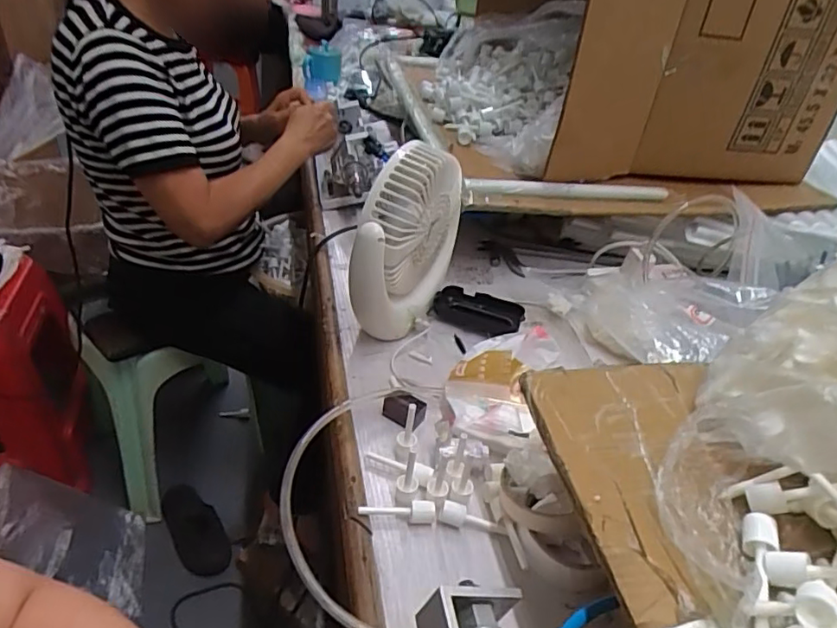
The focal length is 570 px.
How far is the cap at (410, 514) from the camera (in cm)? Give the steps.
Edges: (357, 509), (436, 513)
Actual span ≈ 6.7 cm
Span in the image = √((436 − 357)² + (513 − 509)²) = 79 px
Distance from the camera = focal length × actual span ÷ span in the image = 570 × 6.7 ÷ 79 = 48.3 cm
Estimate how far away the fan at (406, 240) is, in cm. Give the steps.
Edges: (432, 146), (375, 339)
Actual span ≈ 23.0 cm
Span in the image = √((432 − 375)² + (339 − 146)²) = 201 px
Distance from the camera = focal length × actual span ÷ span in the image = 570 × 23.0 ÷ 201 = 65.2 cm
